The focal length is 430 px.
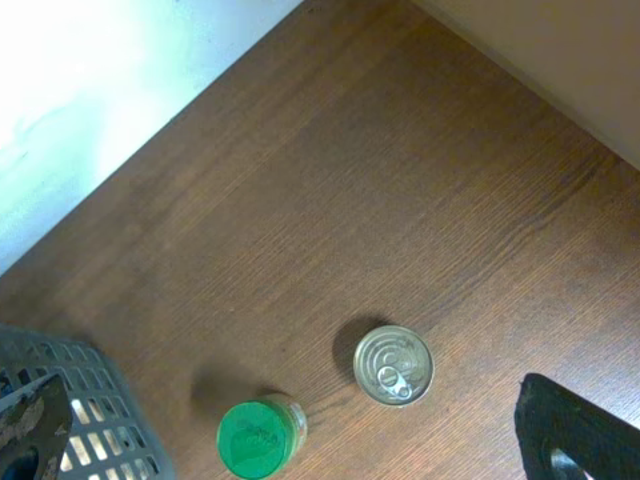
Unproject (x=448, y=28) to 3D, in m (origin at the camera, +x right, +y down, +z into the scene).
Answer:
(0.156, -0.257, 0.531)

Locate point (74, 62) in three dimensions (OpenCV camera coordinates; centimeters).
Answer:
(-25.3, -18.3, 42.6)

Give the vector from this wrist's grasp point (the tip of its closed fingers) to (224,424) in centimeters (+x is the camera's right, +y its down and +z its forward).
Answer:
(-8.0, 13.1, 28.9)

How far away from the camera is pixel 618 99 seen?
0.407 m

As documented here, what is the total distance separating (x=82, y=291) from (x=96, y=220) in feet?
0.312

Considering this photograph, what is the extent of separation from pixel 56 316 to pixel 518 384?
54.5cm

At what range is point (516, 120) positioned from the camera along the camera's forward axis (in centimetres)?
48.8

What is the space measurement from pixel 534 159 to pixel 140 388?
0.511 metres

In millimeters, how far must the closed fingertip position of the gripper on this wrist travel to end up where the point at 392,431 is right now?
383

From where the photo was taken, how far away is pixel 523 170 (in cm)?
47.4

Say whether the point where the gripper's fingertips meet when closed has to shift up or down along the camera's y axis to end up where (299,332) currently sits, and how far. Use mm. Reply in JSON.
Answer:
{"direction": "down", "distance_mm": 67}

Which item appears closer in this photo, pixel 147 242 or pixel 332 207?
pixel 332 207

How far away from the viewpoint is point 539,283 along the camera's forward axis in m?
0.444

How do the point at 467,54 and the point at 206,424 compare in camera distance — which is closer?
the point at 206,424

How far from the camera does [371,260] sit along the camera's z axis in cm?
48.1

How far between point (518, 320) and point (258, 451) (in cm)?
27.9

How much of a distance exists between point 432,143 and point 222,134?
0.865ft

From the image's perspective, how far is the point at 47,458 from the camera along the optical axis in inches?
3.27

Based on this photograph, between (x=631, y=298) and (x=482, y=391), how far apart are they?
16.7 centimetres

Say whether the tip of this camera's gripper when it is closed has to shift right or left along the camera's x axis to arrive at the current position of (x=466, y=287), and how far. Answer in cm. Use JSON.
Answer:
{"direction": "right", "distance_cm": 15.6}

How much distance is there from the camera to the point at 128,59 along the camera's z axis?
468 mm

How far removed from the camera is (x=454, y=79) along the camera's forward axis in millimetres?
514

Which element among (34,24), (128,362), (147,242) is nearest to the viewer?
(34,24)

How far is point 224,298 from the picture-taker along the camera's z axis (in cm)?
50.2

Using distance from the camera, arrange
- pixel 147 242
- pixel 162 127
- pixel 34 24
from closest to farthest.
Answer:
pixel 34 24
pixel 147 242
pixel 162 127

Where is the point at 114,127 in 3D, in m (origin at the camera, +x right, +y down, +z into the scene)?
(-0.256, -0.140, 0.521)
